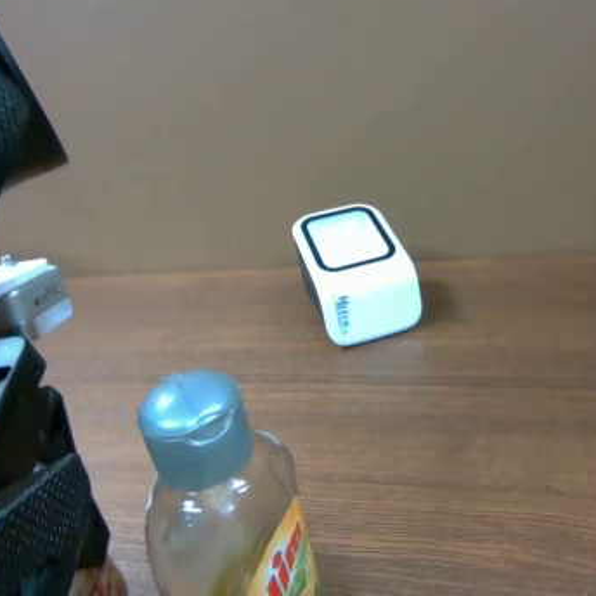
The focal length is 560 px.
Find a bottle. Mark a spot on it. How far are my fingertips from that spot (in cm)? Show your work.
Where the fingertips would meet: at (358, 489), depth ~ 9.5 cm
Bottle: at (229, 546), depth ~ 17.5 cm
Ahead = object depth - fingertip depth = 17.5 - 9.5 = 8.0 cm
Right of the fingertips ~ -4.1 cm
Down from the fingertips ~ 4.8 cm
Distance = sqrt(ahead**2 + right**2 + down**2) = sqrt(8.0**2 + (-4.1)**2 + 4.8**2) = 10.2 cm
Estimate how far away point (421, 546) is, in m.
0.302
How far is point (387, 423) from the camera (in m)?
0.396
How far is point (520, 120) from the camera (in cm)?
54.9
